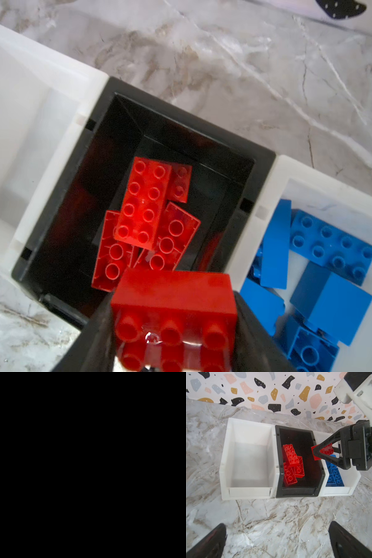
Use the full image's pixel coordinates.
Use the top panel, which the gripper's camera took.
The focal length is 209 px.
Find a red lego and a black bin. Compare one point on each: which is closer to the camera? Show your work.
Red lego: pixel (174, 290), depth ≈ 8.4 cm
Black bin: pixel (263, 161), depth ≈ 12.4 cm
Compare the depths: 8.4 < 12.4
Closer: red lego
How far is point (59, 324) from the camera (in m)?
0.208
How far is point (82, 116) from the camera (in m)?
0.142
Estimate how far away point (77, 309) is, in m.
0.163
